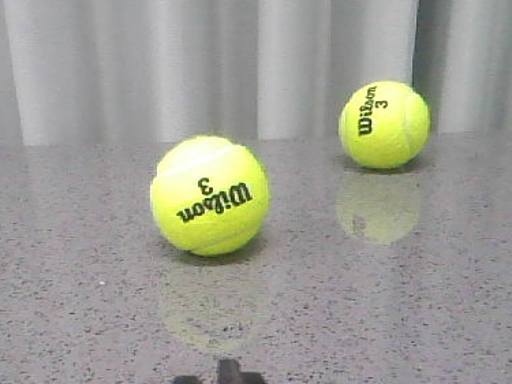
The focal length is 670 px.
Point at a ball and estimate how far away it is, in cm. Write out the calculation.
Location: (209, 196)
Endpoints: (210, 135), (210, 256)
Size in pixels = 256 - 135 = 121 px
Real size ~ 6.7 cm
Distance from the camera = focal length * real size / size in pixels = 670 * 6.7 / 121 = 37.1 cm
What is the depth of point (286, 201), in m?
0.48
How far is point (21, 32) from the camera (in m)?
0.61
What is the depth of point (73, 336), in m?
0.31
